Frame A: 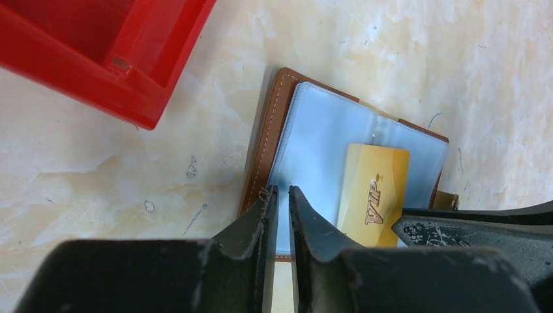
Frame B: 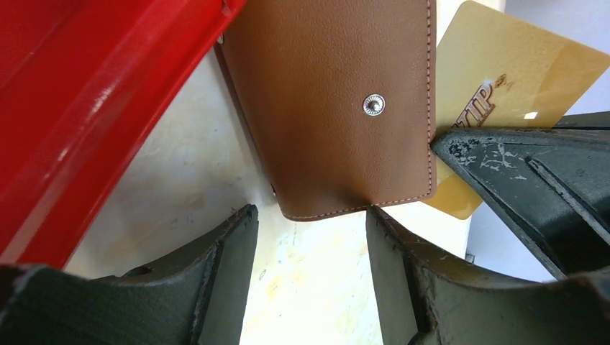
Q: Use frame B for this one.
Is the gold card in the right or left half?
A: Right.
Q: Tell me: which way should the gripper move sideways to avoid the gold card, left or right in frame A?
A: Left.
